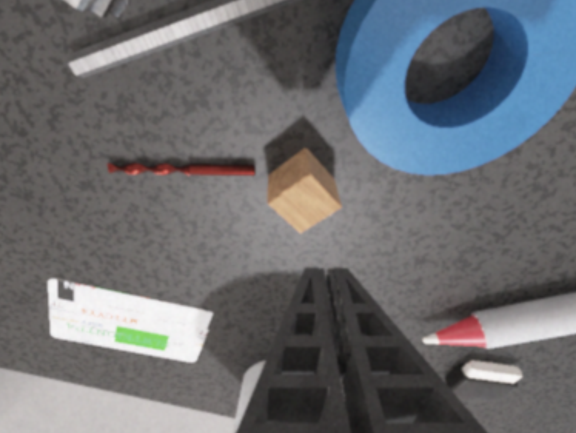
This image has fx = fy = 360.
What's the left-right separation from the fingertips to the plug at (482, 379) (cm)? right: 11.9
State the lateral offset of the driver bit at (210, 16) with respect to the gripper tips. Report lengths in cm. left: 3.1
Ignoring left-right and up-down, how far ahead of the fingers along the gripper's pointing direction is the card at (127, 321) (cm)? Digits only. 5.6
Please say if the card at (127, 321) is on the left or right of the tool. left
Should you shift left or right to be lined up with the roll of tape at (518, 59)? right
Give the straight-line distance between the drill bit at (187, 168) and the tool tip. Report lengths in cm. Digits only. 7.0
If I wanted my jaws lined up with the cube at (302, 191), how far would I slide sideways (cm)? left: 0.3
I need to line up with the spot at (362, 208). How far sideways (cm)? right: 2.6
